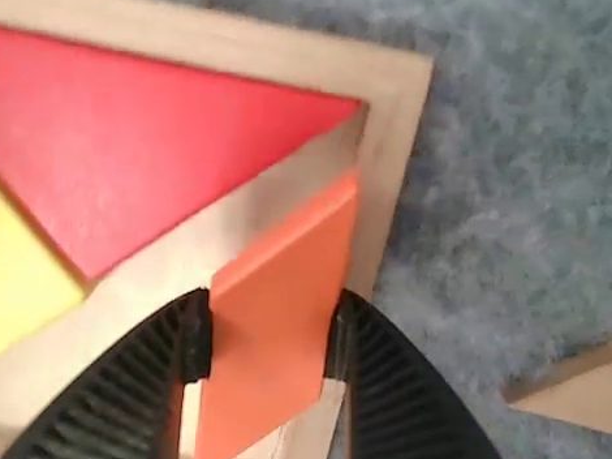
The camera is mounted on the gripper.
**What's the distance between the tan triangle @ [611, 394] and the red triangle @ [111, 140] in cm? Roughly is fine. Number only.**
13

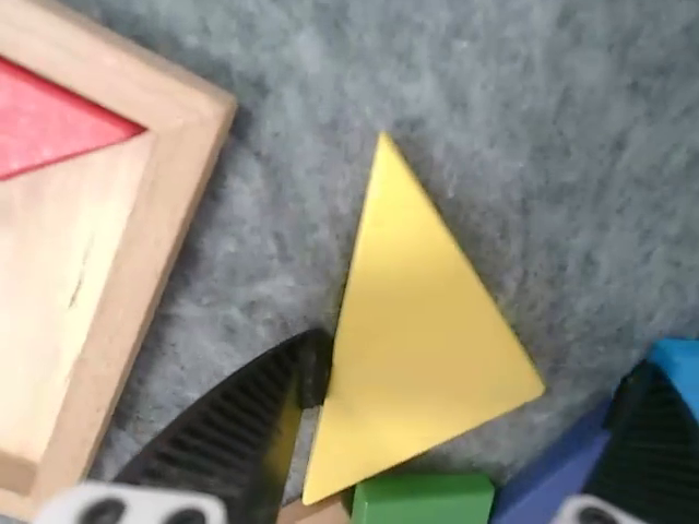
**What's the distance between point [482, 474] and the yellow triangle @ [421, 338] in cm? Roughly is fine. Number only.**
5

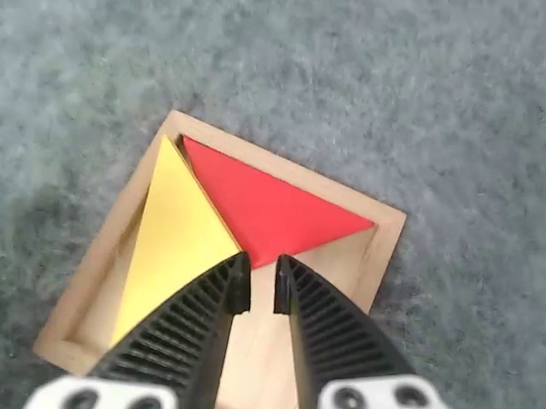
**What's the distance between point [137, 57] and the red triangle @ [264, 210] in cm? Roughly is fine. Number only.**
11

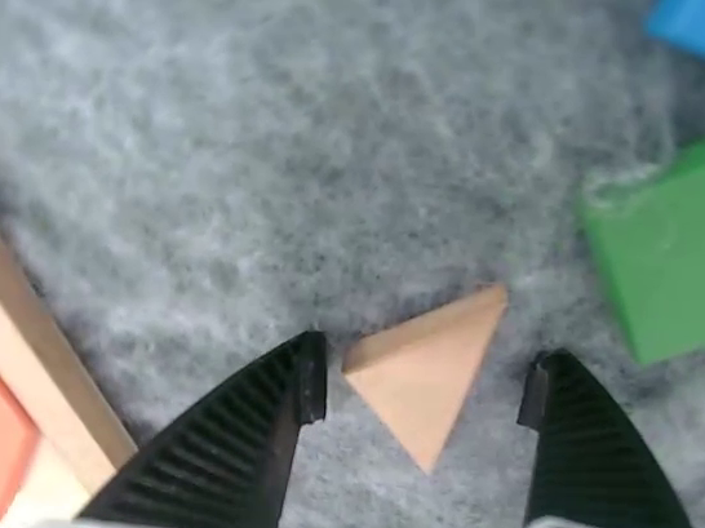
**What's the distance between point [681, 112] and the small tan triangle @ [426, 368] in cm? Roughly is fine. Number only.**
6

